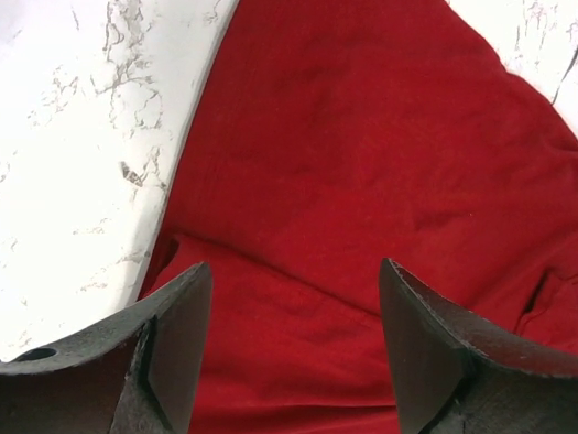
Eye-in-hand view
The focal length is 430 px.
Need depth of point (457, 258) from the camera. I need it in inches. 13.8 inches from the camera.
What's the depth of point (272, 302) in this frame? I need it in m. Somewhere near 0.290 meters.
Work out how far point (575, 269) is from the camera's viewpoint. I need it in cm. About 43.2 centimeters from the camera.
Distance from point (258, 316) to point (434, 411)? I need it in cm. Straight line: 20.8 centimeters.
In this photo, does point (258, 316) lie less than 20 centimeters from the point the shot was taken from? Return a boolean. false
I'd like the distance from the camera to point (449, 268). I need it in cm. Estimated at 35.0 centimeters.
